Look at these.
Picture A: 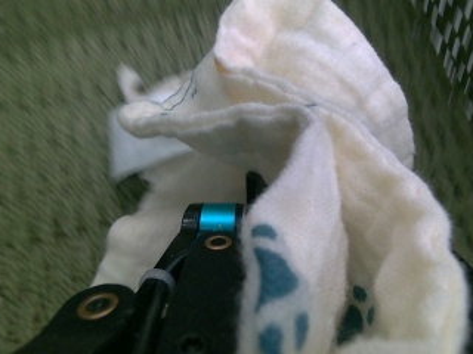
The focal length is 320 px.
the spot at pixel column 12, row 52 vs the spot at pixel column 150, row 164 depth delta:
2.8cm.
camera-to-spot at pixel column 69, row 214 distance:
15.5cm.
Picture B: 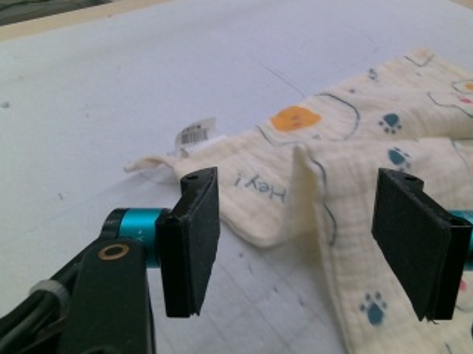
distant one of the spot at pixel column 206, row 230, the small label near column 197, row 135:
The small label near column 197, row 135.
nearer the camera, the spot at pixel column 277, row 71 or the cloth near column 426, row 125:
The cloth near column 426, row 125.
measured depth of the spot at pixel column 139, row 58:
28.6cm.
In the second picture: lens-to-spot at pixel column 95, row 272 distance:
6.5cm.
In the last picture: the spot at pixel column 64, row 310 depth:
6.6cm.
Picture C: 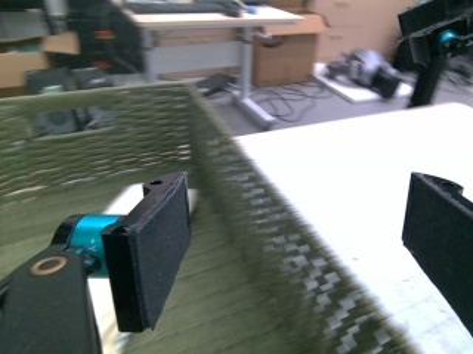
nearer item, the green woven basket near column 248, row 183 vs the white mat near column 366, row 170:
The green woven basket.
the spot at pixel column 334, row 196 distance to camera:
41.0cm.
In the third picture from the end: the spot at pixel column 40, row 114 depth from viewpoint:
17.1cm.
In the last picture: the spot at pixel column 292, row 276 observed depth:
22.7cm.
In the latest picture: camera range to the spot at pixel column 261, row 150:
50.8cm.
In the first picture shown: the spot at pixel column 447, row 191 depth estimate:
15.1cm.
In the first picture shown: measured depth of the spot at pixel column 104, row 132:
16.7cm.
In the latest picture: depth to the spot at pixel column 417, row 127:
59.3cm.
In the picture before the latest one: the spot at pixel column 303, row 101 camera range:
25.3cm.
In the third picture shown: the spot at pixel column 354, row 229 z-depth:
36.1cm.
